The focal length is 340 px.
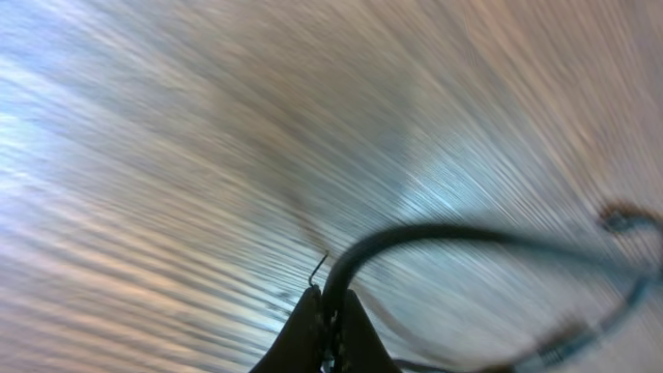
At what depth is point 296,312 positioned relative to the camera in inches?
3.00

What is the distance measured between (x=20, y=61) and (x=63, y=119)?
0.016m

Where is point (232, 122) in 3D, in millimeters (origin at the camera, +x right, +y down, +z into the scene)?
(-31, -20, 104)

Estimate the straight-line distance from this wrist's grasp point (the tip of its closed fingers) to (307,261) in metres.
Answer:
0.043

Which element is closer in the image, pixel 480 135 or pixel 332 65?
pixel 332 65

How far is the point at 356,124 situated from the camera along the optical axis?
0.117m

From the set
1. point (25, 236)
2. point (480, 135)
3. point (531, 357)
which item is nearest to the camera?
point (25, 236)

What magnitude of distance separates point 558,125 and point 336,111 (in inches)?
4.07

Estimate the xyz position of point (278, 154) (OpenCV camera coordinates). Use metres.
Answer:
(-0.018, -0.011, 0.113)

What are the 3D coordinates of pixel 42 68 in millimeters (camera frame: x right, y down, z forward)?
(-73, -30, 84)

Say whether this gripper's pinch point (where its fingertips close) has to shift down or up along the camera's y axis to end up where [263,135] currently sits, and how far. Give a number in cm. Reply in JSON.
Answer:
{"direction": "up", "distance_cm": 5.1}

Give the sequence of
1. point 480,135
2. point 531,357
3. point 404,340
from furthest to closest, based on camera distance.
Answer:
point 531,357 > point 404,340 > point 480,135

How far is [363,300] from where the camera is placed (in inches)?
6.21

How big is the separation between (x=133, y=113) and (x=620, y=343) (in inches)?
14.91

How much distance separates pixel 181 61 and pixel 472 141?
0.108 m

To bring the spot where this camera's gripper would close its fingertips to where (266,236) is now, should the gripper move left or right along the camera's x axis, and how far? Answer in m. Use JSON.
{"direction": "left", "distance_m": 0.024}

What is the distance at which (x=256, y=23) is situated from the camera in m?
0.094

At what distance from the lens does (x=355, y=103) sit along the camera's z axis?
11.3cm

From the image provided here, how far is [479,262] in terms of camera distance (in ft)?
0.561

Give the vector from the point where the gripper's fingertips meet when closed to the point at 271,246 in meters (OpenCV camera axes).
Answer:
(-0.022, -0.011, 0.034)

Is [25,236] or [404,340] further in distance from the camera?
[404,340]

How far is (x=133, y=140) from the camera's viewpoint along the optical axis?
0.098m

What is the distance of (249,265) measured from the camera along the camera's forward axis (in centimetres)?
13.0

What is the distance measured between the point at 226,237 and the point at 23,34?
0.255ft

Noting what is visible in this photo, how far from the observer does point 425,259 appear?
15.8cm

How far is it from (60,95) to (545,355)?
314mm

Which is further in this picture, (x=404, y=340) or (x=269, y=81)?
(x=404, y=340)
